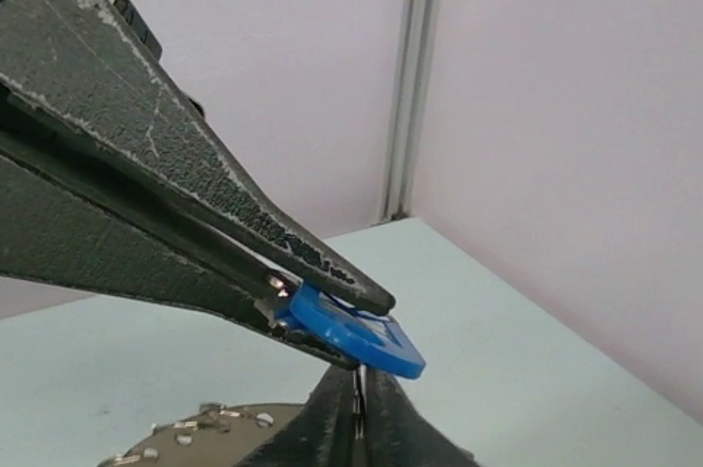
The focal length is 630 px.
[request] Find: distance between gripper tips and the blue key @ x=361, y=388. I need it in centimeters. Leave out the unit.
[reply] 2.6
